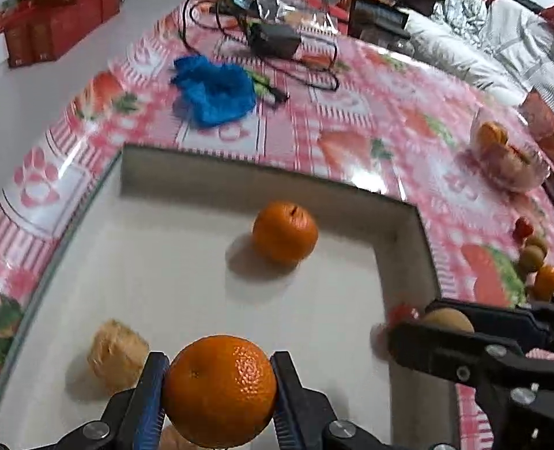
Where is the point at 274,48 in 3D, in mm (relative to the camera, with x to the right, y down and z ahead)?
(5, -246, 450)

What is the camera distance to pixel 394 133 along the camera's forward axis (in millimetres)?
376

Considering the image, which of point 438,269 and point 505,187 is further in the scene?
point 505,187

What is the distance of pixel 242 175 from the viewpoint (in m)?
0.227

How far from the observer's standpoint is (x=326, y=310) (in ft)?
0.649

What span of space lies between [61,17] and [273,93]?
1982 millimetres

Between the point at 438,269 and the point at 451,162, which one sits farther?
the point at 451,162

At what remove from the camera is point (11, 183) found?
169mm

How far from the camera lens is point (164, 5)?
255.1 cm

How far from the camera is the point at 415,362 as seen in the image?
0.118 meters

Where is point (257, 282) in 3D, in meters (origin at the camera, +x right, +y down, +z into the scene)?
(-0.011, 0.032, 0.200)

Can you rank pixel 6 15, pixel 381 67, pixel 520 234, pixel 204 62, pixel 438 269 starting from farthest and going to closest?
pixel 6 15
pixel 381 67
pixel 204 62
pixel 520 234
pixel 438 269

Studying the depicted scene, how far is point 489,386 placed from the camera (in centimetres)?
8.0

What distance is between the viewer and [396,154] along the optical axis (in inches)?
13.61

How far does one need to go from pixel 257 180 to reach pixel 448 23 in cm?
271.1

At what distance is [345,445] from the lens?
6.5cm

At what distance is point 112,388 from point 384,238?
20.1cm

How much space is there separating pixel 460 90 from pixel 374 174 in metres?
0.479

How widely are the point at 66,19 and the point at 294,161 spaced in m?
2.118

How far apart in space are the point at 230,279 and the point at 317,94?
286mm

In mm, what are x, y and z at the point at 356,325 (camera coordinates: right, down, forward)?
(47, 56, 196)

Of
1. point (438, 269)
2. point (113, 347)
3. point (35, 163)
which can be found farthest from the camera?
point (438, 269)

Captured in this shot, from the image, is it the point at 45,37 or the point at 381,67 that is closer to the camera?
the point at 381,67
